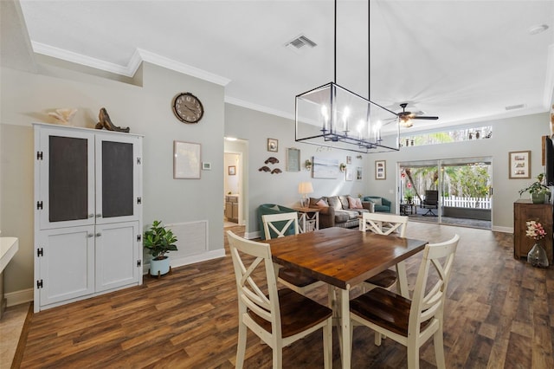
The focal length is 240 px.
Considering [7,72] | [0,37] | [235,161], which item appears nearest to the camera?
[0,37]

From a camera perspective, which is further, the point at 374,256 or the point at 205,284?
the point at 205,284

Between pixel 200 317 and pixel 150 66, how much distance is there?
3204mm

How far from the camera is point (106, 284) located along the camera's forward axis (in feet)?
8.91

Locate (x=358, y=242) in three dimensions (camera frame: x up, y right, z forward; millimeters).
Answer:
(-518, 736, 2131)

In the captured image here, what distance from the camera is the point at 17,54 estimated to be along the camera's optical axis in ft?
7.46

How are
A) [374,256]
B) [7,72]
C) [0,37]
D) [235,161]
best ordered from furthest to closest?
[235,161] → [7,72] → [0,37] → [374,256]

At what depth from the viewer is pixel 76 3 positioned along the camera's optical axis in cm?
228

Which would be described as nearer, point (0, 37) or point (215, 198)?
point (0, 37)

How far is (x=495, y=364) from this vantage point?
1677mm

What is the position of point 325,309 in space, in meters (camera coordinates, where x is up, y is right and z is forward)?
(-0.81, 0.31, 1.53)

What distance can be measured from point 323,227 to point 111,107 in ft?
15.7

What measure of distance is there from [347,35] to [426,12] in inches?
30.3

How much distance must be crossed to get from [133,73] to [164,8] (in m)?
1.50

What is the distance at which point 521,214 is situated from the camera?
4.01 metres

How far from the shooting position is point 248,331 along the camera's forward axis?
2.10 meters

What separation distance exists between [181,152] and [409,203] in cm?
806

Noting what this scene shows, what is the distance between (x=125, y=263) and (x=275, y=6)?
3.28 metres

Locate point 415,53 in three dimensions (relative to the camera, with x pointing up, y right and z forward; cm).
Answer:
(173, 184, 313)

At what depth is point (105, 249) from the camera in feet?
8.89

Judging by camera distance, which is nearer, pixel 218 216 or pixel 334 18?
pixel 334 18

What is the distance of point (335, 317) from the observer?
1.96 metres

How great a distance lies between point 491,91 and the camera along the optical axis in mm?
4449
